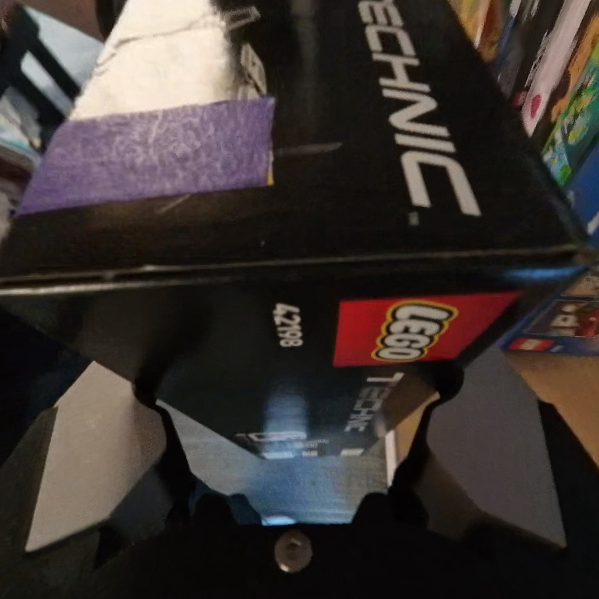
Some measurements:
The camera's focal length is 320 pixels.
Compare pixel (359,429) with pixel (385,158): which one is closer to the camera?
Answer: Pixel (385,158)
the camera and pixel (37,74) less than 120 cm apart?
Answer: Nope
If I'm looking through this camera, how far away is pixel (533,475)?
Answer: Around 6.2 cm
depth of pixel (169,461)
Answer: Around 6.6 cm
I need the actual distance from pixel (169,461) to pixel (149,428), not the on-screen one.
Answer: Around 1.1 cm
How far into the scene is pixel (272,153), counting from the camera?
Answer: Around 5.6 cm
